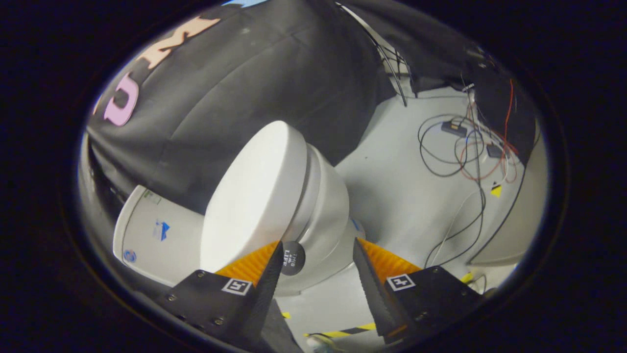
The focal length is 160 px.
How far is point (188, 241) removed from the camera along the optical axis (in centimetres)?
33.5

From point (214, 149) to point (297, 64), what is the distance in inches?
20.84

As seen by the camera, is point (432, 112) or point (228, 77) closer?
point (228, 77)

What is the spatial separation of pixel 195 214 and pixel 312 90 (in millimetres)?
711

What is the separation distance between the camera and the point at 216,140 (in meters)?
0.557

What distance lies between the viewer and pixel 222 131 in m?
0.540

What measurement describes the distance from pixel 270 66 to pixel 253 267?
676 mm

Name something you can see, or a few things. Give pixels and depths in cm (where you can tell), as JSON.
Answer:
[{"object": "toilet bowl", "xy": [325, 220]}, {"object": "floor", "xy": [401, 196], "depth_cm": 49.1}]

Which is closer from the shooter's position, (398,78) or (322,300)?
(322,300)

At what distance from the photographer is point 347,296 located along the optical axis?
1.196 feet

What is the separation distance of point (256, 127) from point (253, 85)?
204 millimetres

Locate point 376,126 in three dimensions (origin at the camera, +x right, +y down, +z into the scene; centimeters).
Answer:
(31.2, -33.8, 75.7)

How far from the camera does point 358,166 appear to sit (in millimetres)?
684

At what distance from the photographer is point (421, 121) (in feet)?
1.959

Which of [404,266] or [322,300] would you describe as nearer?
[404,266]

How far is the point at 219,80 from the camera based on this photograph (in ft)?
1.299

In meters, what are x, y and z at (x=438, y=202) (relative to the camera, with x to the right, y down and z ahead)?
(0.379, 0.071, 0.395)

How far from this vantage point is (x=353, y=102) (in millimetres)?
665
